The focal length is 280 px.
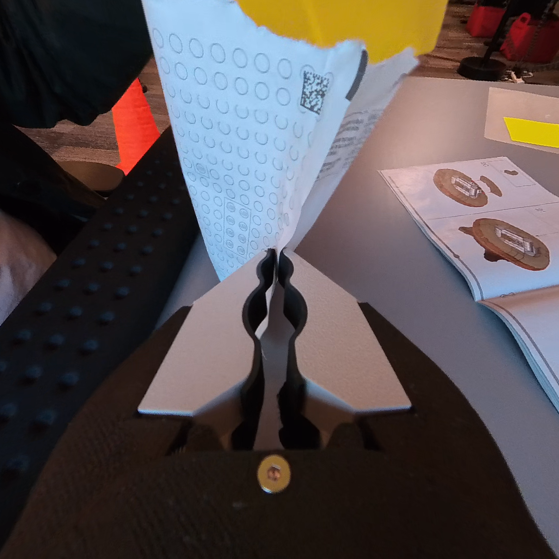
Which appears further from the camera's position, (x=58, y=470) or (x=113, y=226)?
(x=113, y=226)

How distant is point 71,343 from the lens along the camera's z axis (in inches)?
7.23

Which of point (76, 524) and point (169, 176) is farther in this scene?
point (169, 176)

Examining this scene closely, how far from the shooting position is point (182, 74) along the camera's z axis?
0.113 m

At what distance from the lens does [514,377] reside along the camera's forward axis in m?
0.198

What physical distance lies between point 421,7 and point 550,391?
0.232m

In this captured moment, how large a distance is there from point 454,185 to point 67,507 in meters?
0.401

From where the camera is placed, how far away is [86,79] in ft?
0.972

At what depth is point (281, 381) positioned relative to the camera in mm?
192

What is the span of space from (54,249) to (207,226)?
278 mm

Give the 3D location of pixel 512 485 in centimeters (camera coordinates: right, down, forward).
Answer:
(4.2, 3.8, 5.3)

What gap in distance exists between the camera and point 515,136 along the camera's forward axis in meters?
0.408

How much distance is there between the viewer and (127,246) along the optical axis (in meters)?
0.236

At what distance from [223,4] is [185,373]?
0.371 ft

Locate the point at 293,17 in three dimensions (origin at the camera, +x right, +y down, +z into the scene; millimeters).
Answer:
(4, -81, 87)

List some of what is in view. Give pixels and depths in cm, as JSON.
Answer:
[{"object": "black studded strip", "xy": [50, 303], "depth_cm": 20.1}, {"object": "open instruction booklet", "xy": [490, 230], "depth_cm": 28.2}, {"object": "yellow square", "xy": [538, 133], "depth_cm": 41.4}]

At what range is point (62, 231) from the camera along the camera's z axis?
1.089 ft

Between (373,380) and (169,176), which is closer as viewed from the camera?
(373,380)
